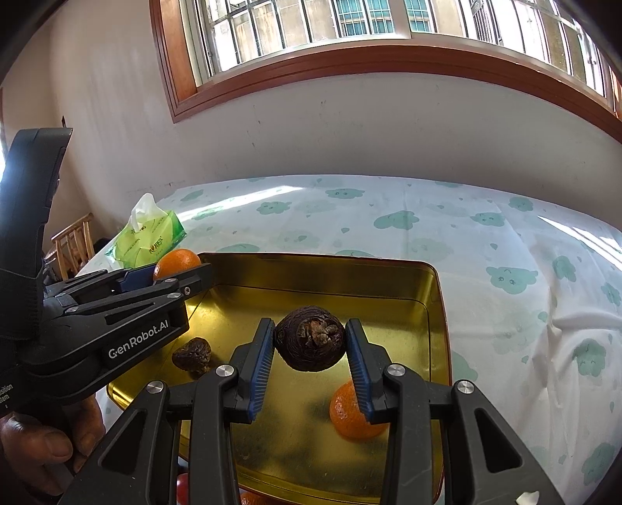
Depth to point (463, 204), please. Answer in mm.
321

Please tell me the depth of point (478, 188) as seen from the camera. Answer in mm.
355

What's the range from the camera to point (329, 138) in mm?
528

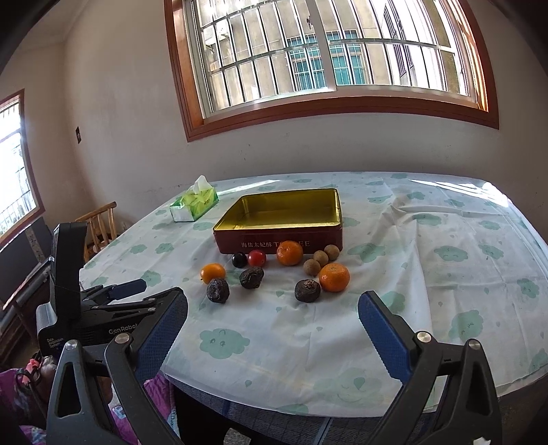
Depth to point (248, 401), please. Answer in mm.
160

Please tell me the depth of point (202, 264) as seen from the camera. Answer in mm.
378

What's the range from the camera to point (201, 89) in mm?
940

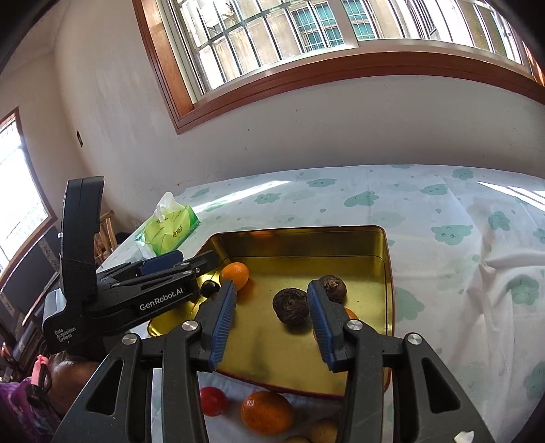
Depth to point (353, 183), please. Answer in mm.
399

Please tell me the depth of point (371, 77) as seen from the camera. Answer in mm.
384

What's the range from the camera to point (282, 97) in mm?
534

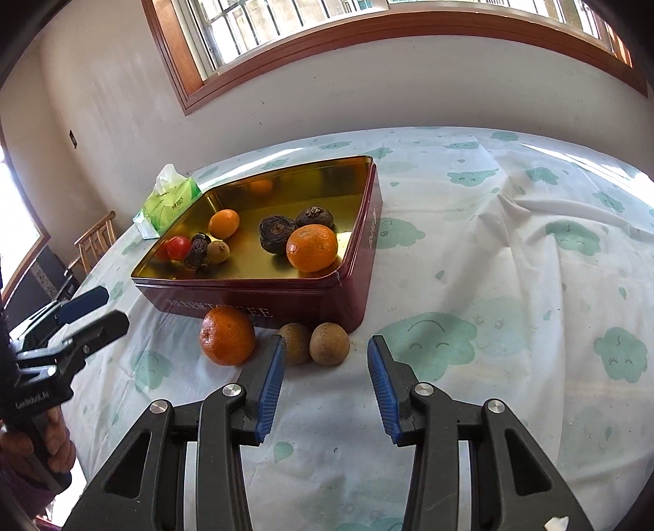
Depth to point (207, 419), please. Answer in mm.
60

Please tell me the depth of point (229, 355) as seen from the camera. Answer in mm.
145

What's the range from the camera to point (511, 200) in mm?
187

